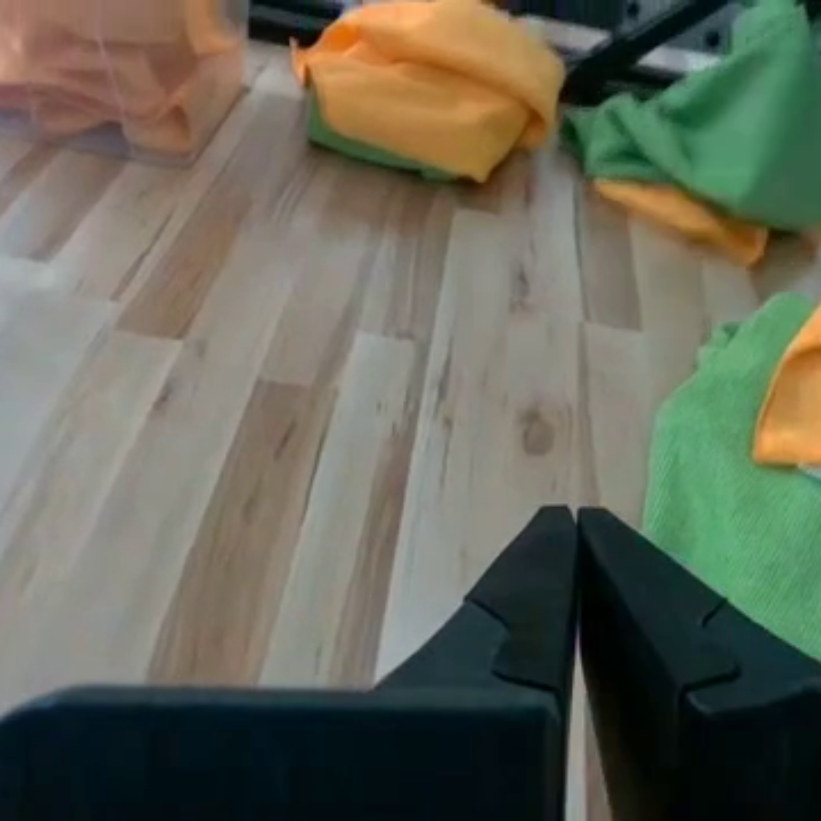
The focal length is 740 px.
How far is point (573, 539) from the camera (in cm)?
9.0
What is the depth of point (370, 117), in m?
0.512
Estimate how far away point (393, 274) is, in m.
0.472
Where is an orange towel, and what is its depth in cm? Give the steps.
Position in the image: (434, 76)
Edges: (319, 38), (555, 117)
Span in pixels = √((555 - 319)² + (117 - 38)²) = 249 px
Physical span ≈ 18.8 cm
Depth = focal length · physical span / span in pixels = 740 · 18.8 / 249 = 55.9 cm
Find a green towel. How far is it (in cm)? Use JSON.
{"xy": [819, 550], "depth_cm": 33.6}
